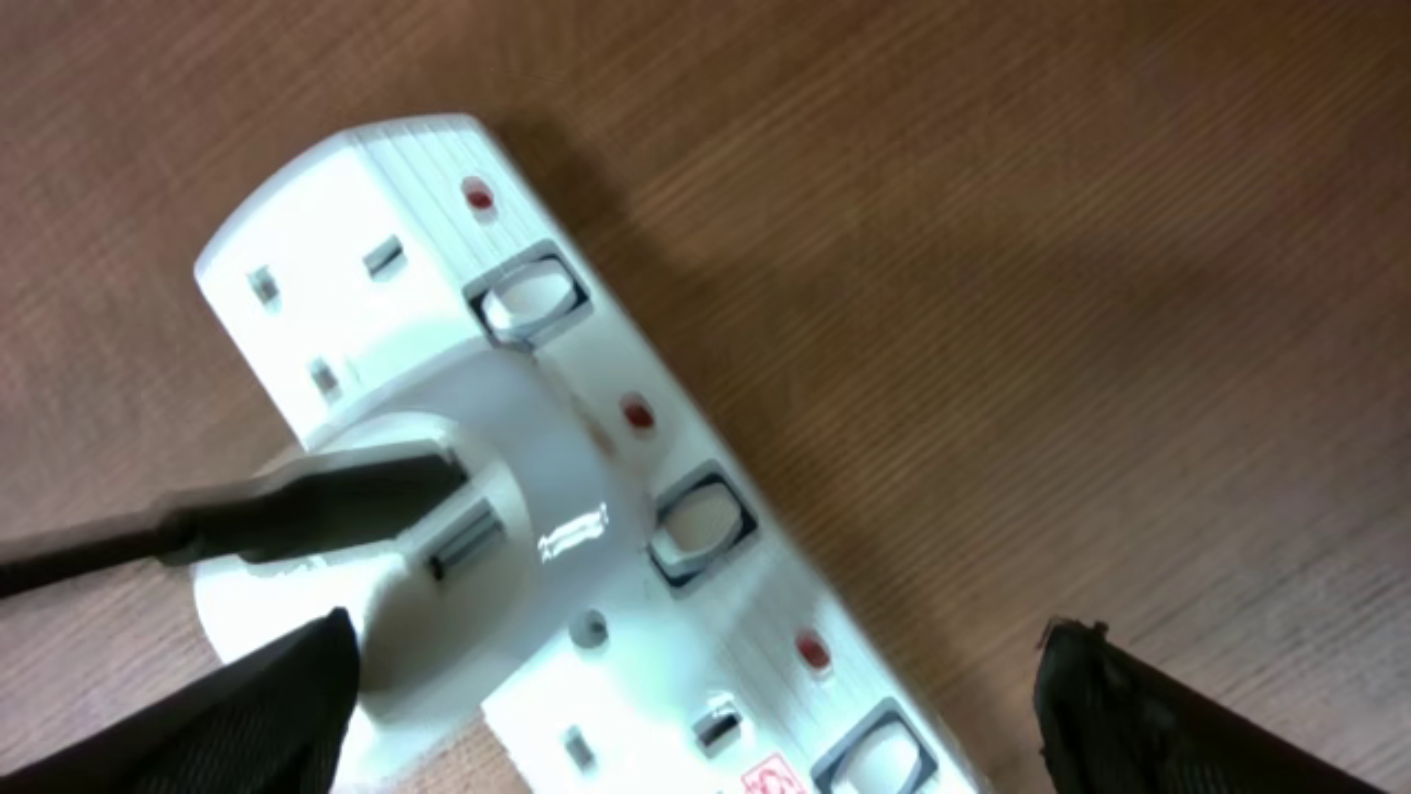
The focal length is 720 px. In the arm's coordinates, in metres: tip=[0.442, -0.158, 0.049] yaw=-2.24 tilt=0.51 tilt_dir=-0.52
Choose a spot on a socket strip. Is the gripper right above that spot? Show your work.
Socket strip: at (713, 684)
Going straight down, the gripper lands at: (714, 603)
Error right in the picture: about 0.000 m
Error up in the picture: about -0.014 m
Picture right, in the arm's axes = (cos(yaw), sin(yaw)) = (cos(-2.24), sin(-2.24)) = (-0.620, -0.784)
Picture up, in the arm's axes = (-sin(yaw), cos(yaw)) = (0.784, -0.620)
Move = error right * picture right + error up * picture up = 0.000 * (-0.620, -0.784) + (-0.014) * (0.784, -0.620) = (-0.011, 0.009) m
Goal = tip + move = (0.442, -0.158) + (-0.011, 0.009) = (0.431, -0.149) m
Length of the move = sqrt((-0.011)^2 + 0.009^2) = 0.014 m
Lined up (within 0.02 m)? 0.014 < 0.02, so yes
